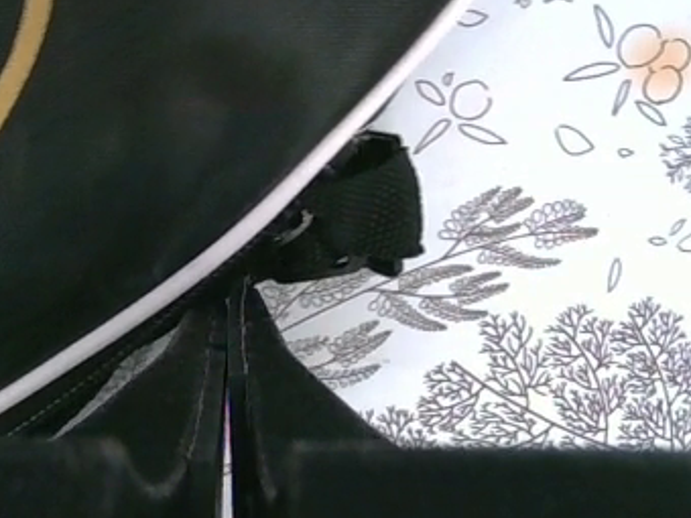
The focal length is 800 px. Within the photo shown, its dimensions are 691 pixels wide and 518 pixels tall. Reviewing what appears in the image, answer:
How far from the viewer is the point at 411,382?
0.175 m

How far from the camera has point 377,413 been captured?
0.175m

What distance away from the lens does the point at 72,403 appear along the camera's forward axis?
151mm

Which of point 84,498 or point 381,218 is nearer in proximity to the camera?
point 84,498

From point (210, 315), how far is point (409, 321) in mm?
57

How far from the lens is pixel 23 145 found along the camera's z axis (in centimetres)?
13.4

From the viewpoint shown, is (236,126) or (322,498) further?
(236,126)

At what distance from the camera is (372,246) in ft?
0.485

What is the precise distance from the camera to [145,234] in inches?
5.60

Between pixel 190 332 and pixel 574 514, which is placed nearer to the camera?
pixel 574 514

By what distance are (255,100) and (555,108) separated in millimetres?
63

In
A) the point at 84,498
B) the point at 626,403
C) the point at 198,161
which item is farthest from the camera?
the point at 626,403

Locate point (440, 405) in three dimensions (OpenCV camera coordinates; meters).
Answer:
(0.020, 0.031, 0.178)

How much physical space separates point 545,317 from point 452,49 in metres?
0.062

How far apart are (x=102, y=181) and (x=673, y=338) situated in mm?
130

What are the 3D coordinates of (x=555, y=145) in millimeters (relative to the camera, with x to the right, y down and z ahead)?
(42, -23, 168)

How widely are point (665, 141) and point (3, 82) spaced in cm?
13.3

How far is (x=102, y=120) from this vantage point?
0.136m

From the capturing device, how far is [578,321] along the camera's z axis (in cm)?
18.1

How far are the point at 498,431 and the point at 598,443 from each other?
25 millimetres

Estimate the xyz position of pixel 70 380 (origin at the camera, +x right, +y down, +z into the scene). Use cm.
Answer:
(-5.2, 2.3, 14.7)

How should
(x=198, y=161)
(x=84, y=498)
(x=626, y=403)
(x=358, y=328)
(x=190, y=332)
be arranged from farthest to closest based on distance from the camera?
(x=626, y=403)
(x=358, y=328)
(x=198, y=161)
(x=190, y=332)
(x=84, y=498)

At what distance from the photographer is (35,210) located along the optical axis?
0.137 metres
